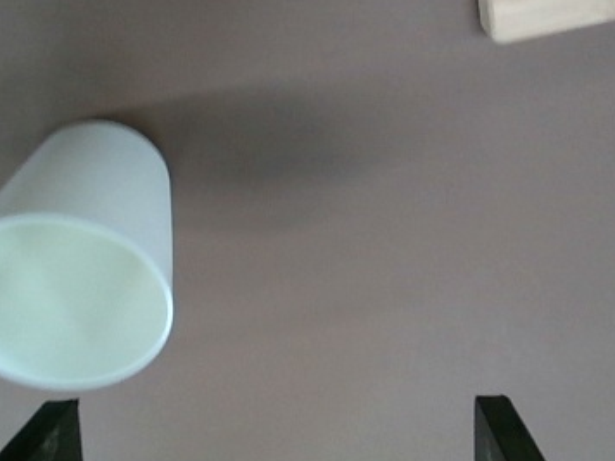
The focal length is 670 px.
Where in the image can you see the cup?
(68, 266)

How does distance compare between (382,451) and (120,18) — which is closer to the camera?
(120,18)

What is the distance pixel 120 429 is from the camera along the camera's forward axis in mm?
386

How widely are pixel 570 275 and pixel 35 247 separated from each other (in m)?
0.25

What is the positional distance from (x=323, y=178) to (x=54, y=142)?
0.11 metres

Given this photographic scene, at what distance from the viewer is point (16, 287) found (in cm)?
25.9

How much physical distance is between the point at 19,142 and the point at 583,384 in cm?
32.5

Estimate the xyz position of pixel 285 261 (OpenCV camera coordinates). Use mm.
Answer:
(-10, 14, 322)

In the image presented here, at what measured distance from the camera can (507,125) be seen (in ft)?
0.93

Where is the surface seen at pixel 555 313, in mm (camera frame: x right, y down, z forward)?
(131, 43, 354)

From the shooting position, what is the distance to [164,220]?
245 mm

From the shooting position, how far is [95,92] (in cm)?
26.5

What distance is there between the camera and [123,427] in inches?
15.16

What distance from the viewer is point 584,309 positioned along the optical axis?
354 millimetres

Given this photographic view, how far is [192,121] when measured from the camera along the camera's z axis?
10.83 inches

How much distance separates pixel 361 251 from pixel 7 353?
15.6 cm

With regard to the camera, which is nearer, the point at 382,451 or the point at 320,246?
the point at 320,246
